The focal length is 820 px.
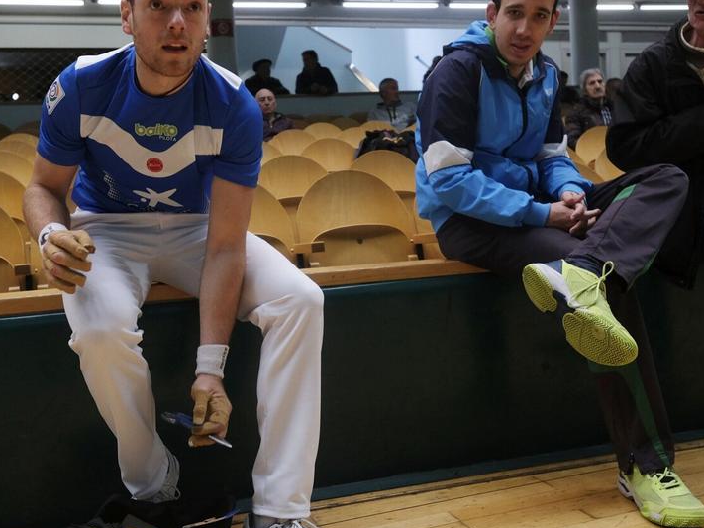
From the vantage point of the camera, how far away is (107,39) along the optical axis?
423 inches

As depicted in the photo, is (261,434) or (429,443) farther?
(429,443)

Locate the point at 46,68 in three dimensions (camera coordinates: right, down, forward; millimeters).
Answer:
(-4013, -2559, 10576)

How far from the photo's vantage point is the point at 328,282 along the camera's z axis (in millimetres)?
1662

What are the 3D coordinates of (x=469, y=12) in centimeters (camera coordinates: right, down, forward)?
(166, -355, 1146)

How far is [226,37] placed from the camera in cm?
845

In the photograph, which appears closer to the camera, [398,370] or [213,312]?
[213,312]

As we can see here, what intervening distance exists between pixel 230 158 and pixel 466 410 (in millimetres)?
771

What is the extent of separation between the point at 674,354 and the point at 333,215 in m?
0.99

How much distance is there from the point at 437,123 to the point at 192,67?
55cm

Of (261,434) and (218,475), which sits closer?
(261,434)

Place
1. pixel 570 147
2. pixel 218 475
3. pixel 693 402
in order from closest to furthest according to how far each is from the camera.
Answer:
1. pixel 218 475
2. pixel 693 402
3. pixel 570 147

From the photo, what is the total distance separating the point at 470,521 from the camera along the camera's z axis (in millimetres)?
1539

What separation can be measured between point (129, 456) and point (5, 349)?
314 mm

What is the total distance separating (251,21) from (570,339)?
10072 millimetres

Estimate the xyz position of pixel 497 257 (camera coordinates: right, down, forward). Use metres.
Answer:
(0.30, -0.01, 1.71)

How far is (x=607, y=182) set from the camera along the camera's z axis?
5.63 feet

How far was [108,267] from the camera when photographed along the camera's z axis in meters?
1.42

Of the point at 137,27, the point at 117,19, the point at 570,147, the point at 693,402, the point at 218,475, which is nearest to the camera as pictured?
the point at 137,27

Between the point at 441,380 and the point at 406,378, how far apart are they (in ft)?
0.27

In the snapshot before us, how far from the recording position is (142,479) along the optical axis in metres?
1.41

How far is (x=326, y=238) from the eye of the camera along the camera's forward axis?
2320mm

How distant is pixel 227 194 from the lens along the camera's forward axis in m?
1.43
